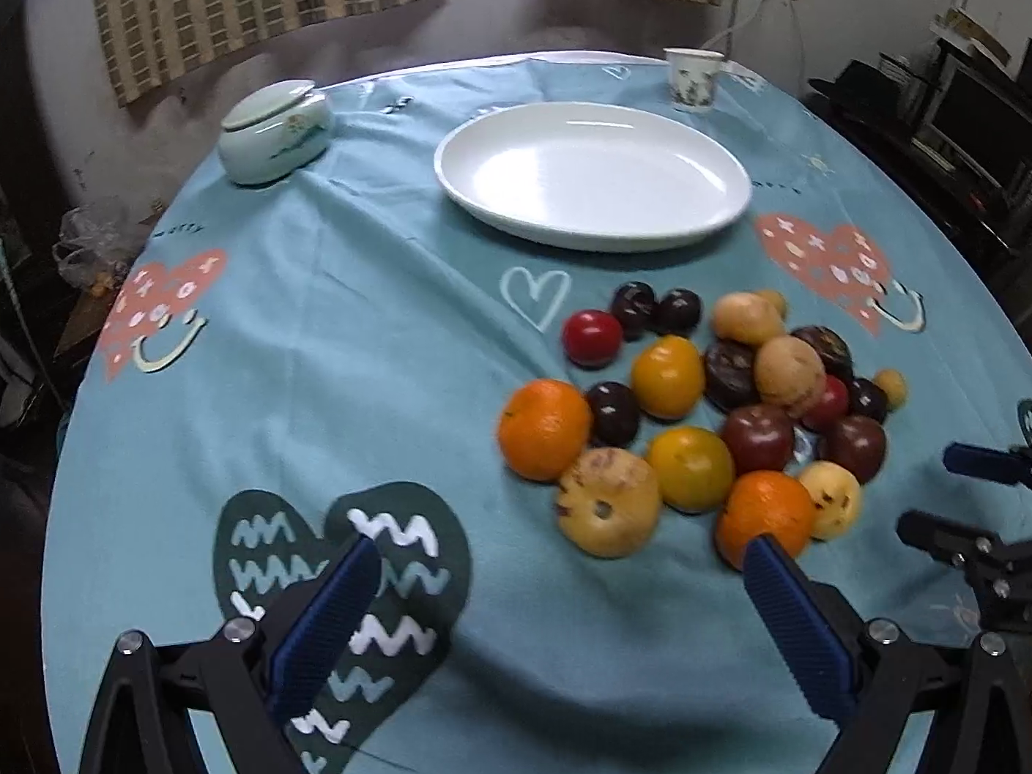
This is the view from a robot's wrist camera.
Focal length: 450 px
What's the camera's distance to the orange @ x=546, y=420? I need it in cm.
18.6 centimeters
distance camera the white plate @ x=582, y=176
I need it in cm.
34.3 centimeters
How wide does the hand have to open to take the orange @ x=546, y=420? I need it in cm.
3.9 centimeters
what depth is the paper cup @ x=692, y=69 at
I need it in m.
0.407 meters
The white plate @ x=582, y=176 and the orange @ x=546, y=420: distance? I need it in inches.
10.0 inches
